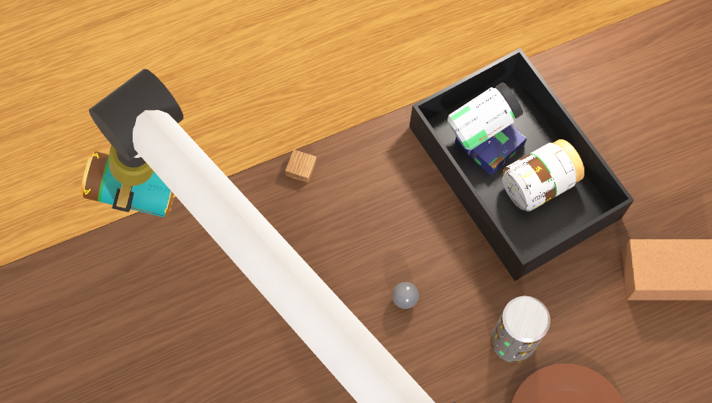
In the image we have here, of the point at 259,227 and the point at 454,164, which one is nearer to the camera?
the point at 259,227

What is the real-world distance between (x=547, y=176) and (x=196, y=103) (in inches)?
44.58

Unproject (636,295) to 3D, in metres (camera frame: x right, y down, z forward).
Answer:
(0.415, 0.138, 1.603)

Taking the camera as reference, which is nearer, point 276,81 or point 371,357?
point 371,357

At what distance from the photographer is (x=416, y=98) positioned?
99.93 inches

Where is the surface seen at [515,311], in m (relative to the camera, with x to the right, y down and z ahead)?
(0.219, 0.151, 1.490)

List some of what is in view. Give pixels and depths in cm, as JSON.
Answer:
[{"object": "block", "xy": [301, 165], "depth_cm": 167.8}, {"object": "jar", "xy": [542, 175], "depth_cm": 161.7}]

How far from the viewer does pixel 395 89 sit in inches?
100.24

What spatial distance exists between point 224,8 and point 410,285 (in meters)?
1.248

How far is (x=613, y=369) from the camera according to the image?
1.586 metres

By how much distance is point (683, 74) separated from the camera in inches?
69.96

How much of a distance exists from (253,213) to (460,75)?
149.1 centimetres

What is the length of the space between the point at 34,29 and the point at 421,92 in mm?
934

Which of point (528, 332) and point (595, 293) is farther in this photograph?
point (595, 293)

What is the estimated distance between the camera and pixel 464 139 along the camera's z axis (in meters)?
1.633

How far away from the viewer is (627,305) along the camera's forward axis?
5.330 ft

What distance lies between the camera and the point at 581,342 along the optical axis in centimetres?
160.1

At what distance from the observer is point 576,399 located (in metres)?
1.565
